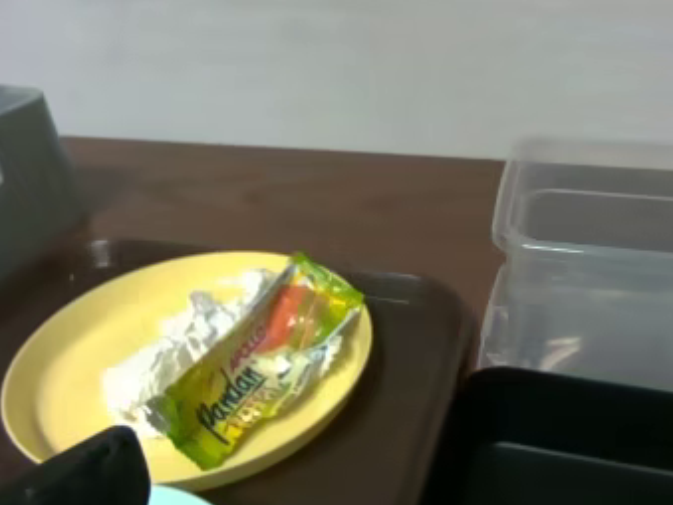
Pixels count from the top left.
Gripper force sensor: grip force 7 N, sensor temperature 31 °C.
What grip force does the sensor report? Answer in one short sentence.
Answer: The sensor reports a grip force of 7 N.
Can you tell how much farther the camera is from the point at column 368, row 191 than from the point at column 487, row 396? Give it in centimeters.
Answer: The point at column 368, row 191 is farther from the camera than the point at column 487, row 396 by 26.1 centimeters.
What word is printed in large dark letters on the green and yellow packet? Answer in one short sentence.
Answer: The word "Pandan" is printed on it in dark letters.
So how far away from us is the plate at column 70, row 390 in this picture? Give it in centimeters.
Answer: The range from the camera to the plate at column 70, row 390 is 36.5 centimeters.
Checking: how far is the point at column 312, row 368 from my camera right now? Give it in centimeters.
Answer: The distance from the camera to the point at column 312, row 368 comes out to 34.2 centimeters.
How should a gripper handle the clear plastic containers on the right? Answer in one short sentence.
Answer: Grip them gently by the rim so the thin plastic doesn't bend or crack.
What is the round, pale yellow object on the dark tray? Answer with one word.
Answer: Plate
